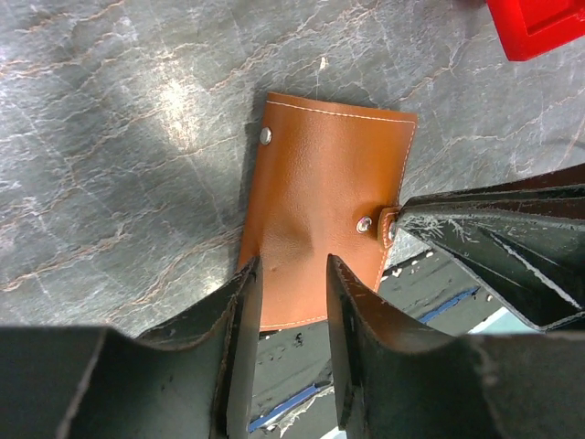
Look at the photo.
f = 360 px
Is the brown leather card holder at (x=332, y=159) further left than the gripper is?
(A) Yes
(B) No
(B)
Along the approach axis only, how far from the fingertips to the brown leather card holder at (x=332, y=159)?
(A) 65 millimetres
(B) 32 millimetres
(B)
